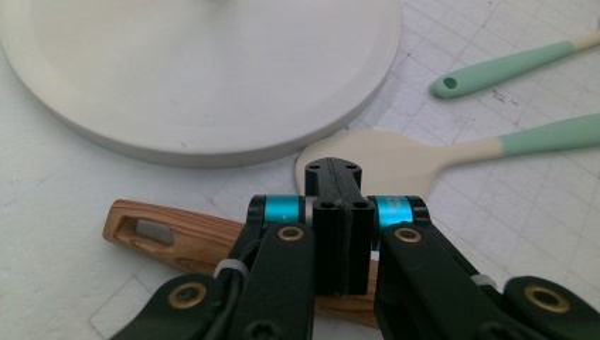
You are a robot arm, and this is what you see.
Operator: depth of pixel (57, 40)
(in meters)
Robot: 0.142 m
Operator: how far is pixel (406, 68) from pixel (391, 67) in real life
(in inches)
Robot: 0.8 in
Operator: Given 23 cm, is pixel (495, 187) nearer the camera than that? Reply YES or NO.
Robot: YES
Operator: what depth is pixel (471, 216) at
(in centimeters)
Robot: 14.1 cm
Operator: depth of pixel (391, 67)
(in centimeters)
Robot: 16.1 cm
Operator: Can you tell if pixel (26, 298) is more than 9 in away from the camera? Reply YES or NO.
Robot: NO
